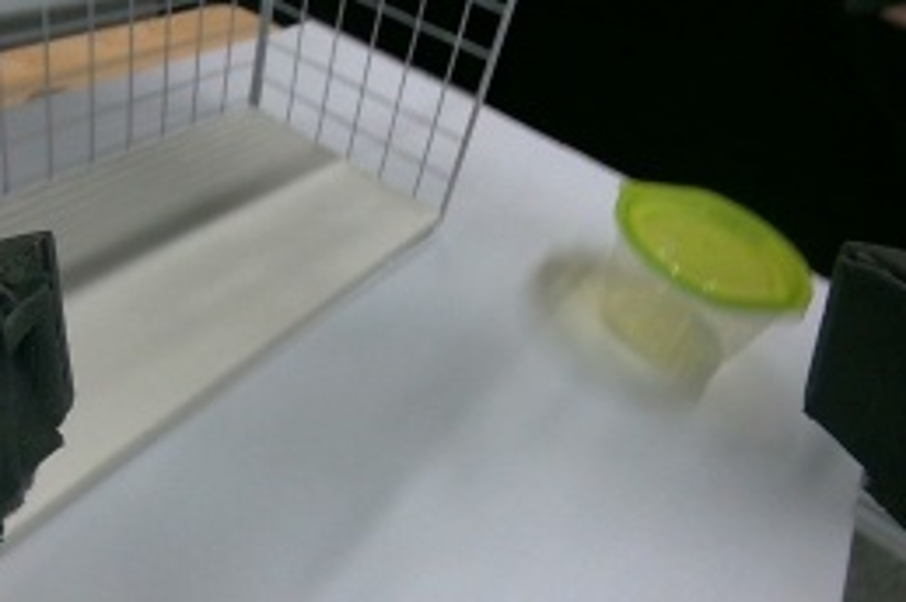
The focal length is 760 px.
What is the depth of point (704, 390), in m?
0.399
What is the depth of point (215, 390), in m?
0.319
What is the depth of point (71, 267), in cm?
34.6
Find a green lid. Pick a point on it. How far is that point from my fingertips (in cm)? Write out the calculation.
Where the fingertips would meet: pixel (432, 289), depth ≈ 11.4 cm
Green lid: pixel (704, 243), depth ≈ 40.7 cm
Forward = object depth - fingertip depth = 40.7 - 11.4 = 29.3 cm
Right of the fingertips ≈ 17.2 cm
Down from the fingertips ≈ -0.5 cm
Straight-line distance = sqrt(forward^2 + right^2 + down^2) = sqrt(29.3^2 + 17.2^2 + (-0.5)^2) = 34.0 cm
